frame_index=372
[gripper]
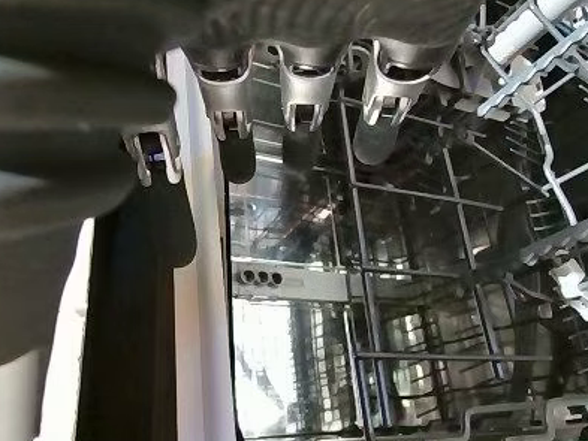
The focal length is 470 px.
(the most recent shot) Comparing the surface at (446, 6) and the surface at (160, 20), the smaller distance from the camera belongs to the surface at (160, 20).
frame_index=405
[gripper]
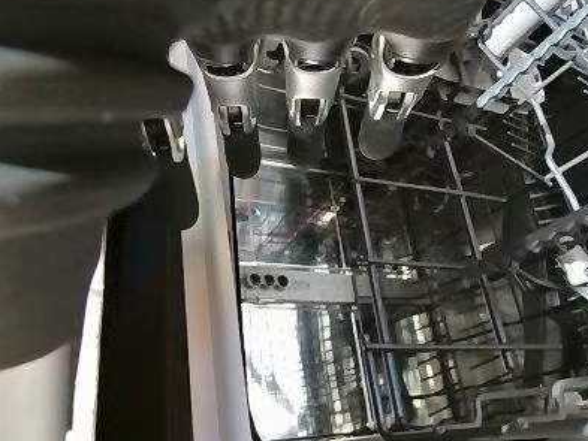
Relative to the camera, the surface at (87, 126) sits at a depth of 5.2 centimetres.
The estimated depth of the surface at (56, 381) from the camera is 6.2 centimetres.
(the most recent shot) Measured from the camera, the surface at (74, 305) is 6.0 centimetres away.
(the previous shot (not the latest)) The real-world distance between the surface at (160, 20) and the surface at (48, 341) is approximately 4.4 centimetres.
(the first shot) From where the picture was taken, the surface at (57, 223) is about 5.3 centimetres away.
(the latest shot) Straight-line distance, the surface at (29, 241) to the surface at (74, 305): 1.3 centimetres.
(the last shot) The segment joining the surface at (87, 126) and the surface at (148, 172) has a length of 1.0 centimetres.
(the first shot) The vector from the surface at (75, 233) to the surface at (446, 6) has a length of 6.1 centimetres.
